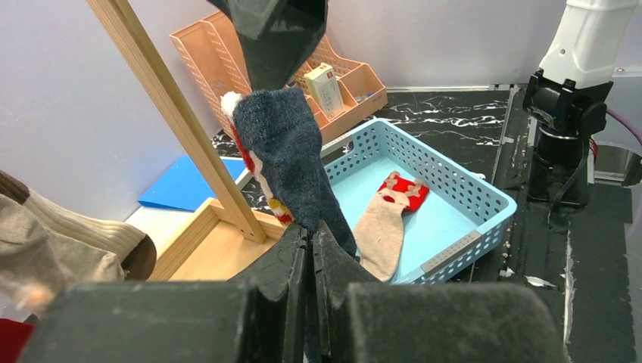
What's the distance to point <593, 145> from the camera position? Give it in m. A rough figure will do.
0.51 m
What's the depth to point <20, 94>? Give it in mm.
562 mm
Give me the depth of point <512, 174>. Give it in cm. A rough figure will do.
52 cm
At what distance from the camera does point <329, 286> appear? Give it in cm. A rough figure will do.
7 cm
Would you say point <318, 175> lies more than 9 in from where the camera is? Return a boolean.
false
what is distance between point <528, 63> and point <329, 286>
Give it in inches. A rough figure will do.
32 in
